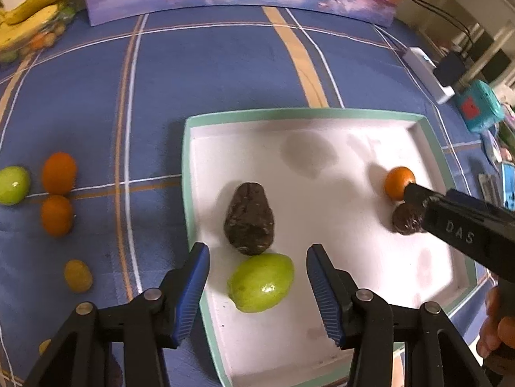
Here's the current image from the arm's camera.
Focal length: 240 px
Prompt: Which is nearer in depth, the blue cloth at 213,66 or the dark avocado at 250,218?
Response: In this photo, of the blue cloth at 213,66 and the dark avocado at 250,218, the one closer to the camera is the dark avocado.

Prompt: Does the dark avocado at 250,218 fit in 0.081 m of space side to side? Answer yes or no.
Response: Yes.

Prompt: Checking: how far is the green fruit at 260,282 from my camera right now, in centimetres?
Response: The depth of the green fruit at 260,282 is 14.4 cm.

